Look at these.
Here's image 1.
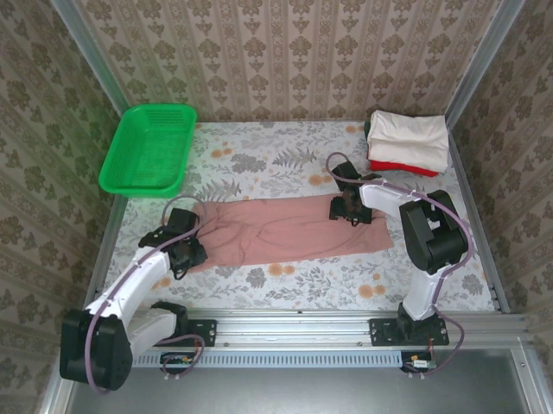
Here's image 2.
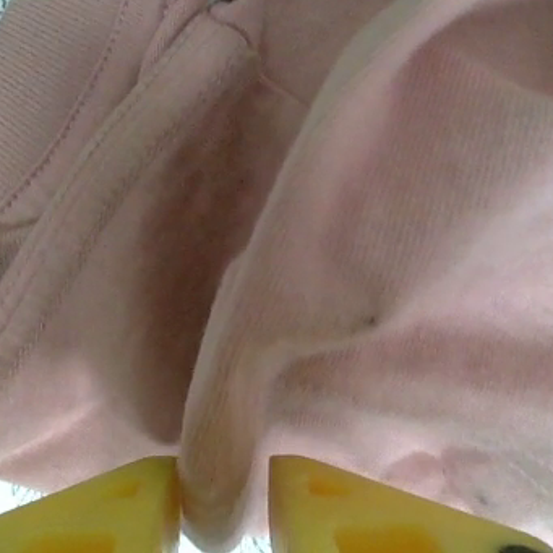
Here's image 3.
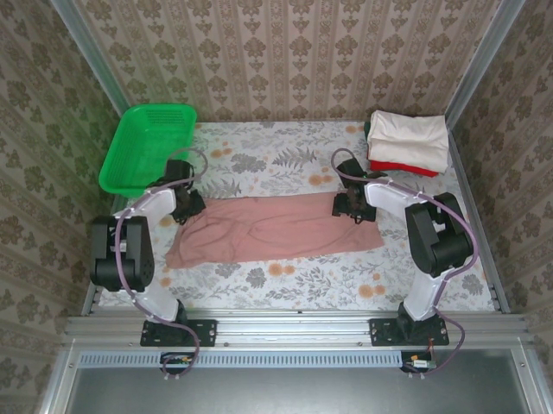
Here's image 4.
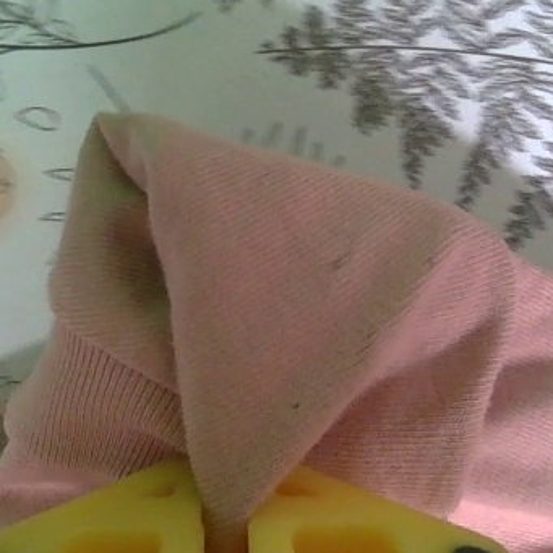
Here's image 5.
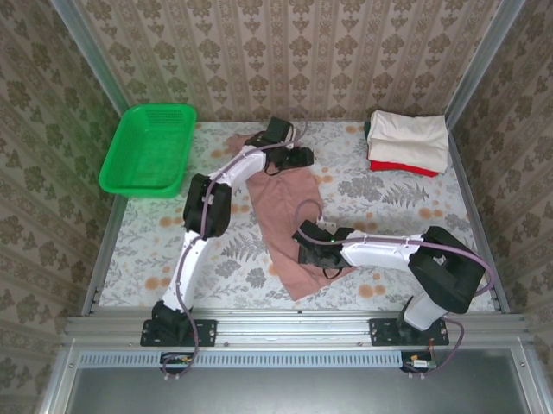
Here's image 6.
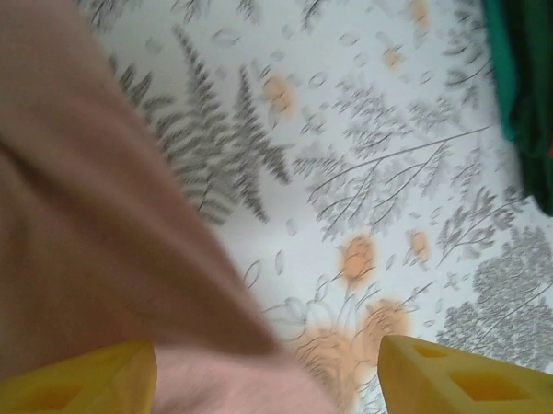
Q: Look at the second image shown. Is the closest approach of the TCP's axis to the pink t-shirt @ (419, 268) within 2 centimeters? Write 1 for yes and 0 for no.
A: 0
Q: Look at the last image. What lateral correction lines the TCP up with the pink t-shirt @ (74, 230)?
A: Left by 5.7 centimeters.
